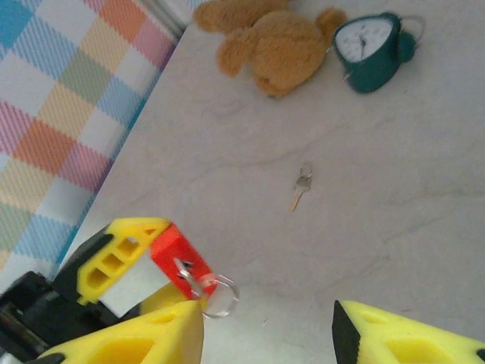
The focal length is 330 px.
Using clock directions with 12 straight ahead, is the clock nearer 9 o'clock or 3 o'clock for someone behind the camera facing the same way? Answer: 3 o'clock.
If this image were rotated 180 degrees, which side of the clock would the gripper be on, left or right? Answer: Right.
